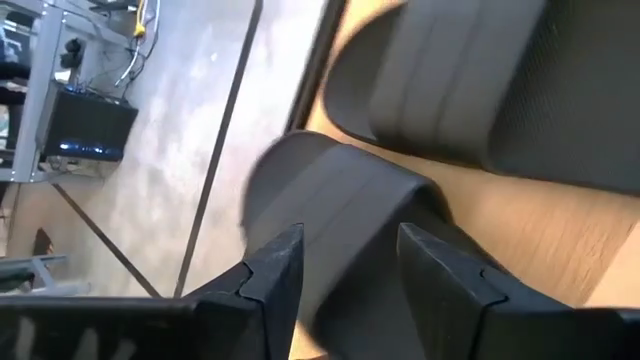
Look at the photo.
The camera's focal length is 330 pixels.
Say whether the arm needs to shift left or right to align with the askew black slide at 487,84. right
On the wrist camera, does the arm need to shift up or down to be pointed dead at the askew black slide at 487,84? up
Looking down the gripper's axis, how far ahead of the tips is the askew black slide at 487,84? 0.039 metres
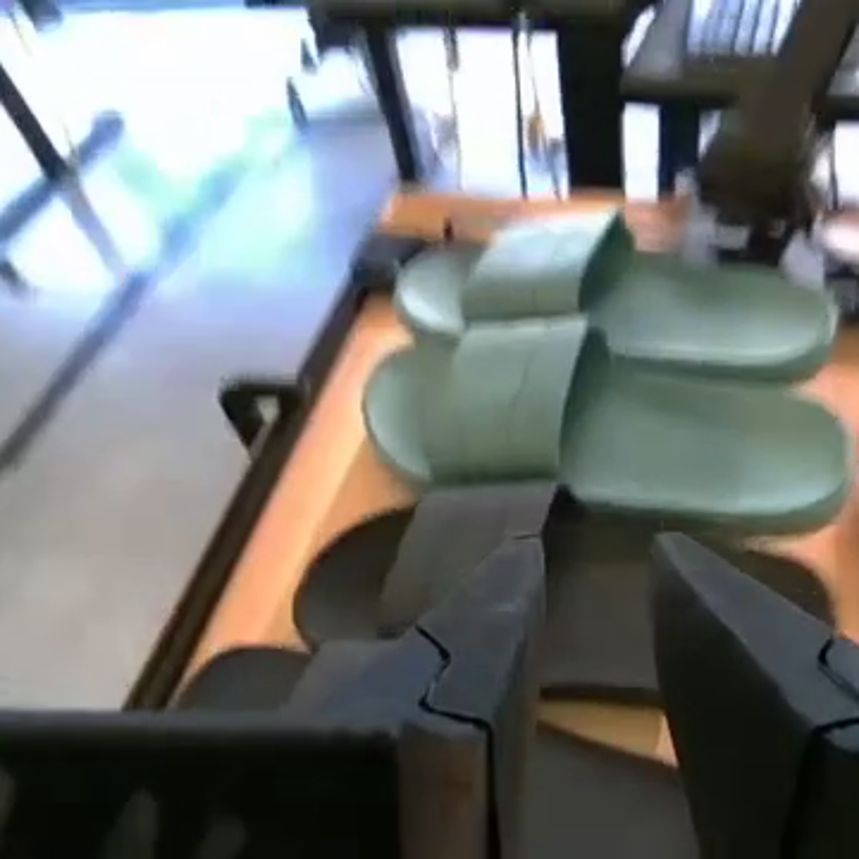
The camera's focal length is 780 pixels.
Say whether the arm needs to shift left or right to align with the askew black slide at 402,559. left
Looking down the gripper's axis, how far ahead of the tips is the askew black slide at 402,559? 0.193 metres
